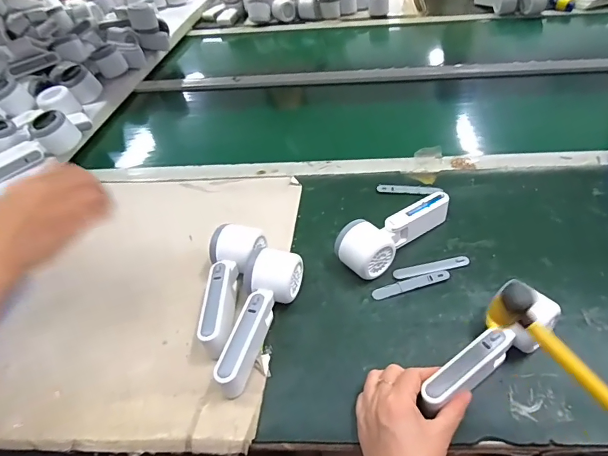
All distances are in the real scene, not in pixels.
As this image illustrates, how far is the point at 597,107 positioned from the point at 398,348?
109.8 cm

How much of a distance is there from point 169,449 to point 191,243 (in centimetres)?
28.4

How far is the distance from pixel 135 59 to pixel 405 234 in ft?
2.673

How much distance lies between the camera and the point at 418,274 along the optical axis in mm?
505

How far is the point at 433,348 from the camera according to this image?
43.4cm

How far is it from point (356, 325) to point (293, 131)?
42.5cm

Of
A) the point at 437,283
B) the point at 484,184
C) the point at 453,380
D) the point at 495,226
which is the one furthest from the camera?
the point at 484,184

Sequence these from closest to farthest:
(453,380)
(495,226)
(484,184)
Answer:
(453,380) < (495,226) < (484,184)

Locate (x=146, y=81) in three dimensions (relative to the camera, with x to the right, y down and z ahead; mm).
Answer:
(-356, -336, 1036)

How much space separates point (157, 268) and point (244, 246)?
14.1 cm

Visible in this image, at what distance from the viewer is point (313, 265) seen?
0.548 m

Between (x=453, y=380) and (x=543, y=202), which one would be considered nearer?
(x=453, y=380)

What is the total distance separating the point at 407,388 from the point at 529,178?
1.357ft

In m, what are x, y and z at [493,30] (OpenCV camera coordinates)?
(0.550, -0.570, 1.184)

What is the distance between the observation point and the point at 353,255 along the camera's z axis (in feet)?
1.624

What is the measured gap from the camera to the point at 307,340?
47.0 cm

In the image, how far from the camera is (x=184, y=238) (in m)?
0.620

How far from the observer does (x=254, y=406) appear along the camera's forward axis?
42.3 cm

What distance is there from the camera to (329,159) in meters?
0.718

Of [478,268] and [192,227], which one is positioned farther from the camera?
[192,227]

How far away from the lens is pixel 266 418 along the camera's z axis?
0.411 meters

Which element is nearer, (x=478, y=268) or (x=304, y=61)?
(x=478, y=268)

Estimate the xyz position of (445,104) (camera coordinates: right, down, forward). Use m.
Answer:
(0.247, -0.215, 0.719)
